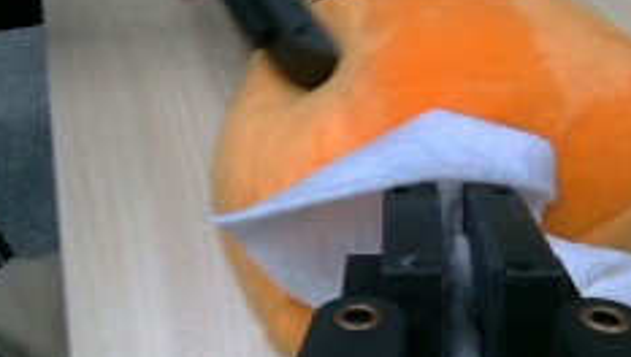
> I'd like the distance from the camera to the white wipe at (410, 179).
9.9 cm.
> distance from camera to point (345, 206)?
10.4 cm.
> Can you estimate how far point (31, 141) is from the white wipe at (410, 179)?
138.5 cm.
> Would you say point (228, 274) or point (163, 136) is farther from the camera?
Point (163, 136).
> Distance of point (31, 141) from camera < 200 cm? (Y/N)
Y.
